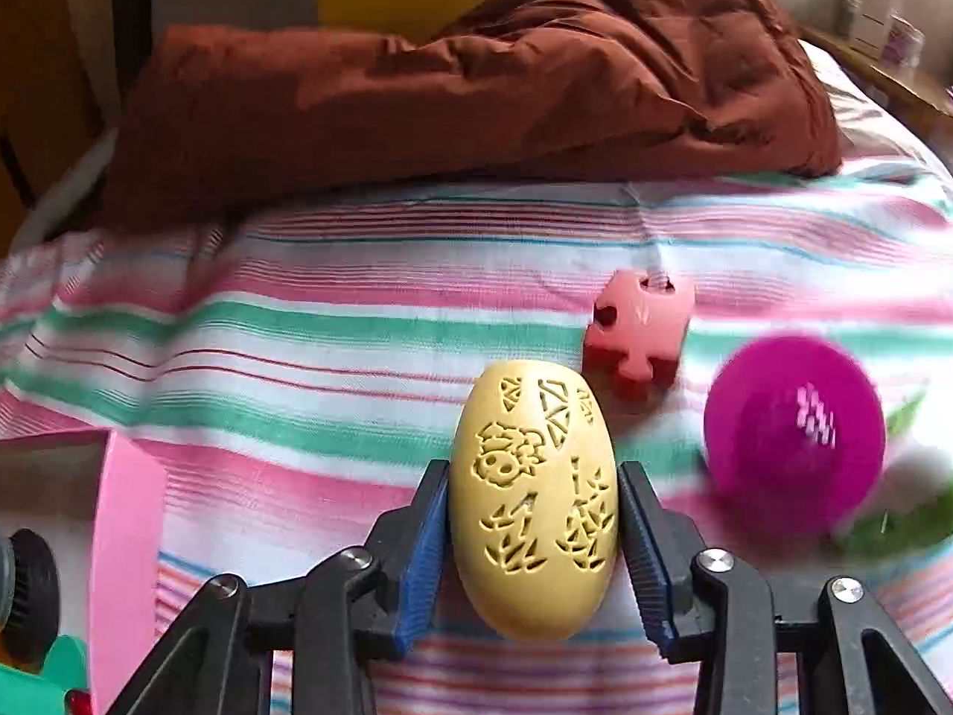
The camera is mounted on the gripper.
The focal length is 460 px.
Q1. Can you estimate how far the yellow carved egg at pixel (534, 508) is from the magenta disc at pixel (794, 452)? Tell me briefly.
A1. About 7.1 centimeters, straight-line.

Q2. Is the yellow carved egg small enough across to fit a 6 centimeters opening? Reply YES or NO.
A2. YES

Q3. Identify the one closer to the camera: the brown quilt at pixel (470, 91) or the yellow carved egg. Answer in a sentence.
A3. The yellow carved egg is closer to the camera.

